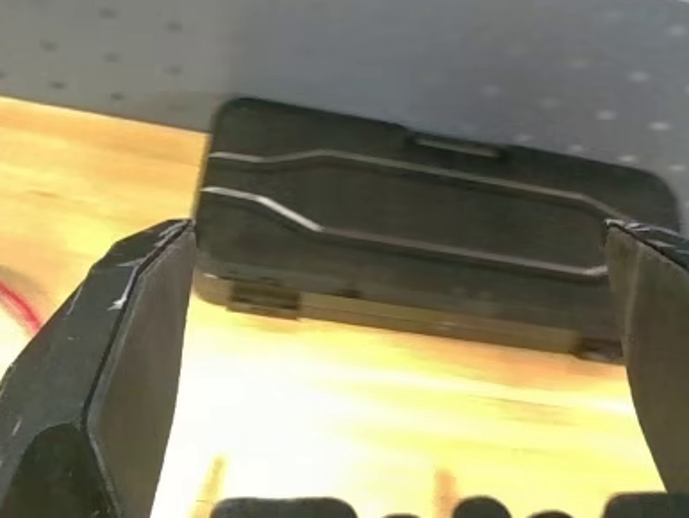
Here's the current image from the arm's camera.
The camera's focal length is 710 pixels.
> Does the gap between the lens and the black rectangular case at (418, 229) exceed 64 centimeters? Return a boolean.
False
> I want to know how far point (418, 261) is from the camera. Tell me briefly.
Looking through the camera, point (418, 261) is about 26.1 centimeters away.
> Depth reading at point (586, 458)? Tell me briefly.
Point (586, 458) appears at a camera distance of 27.4 centimeters.
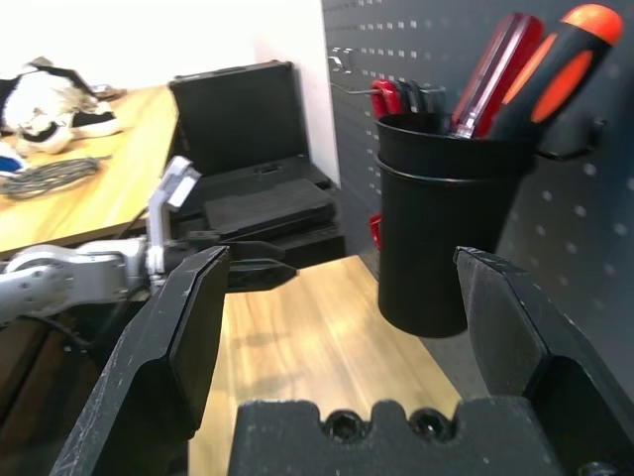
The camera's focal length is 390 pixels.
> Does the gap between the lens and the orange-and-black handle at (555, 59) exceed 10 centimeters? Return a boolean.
True
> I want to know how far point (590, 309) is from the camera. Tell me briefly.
Looking through the camera, point (590, 309) is about 22.9 centimeters away.
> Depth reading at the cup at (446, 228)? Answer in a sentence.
The cup at (446, 228) appears at a camera distance of 19.6 centimeters.
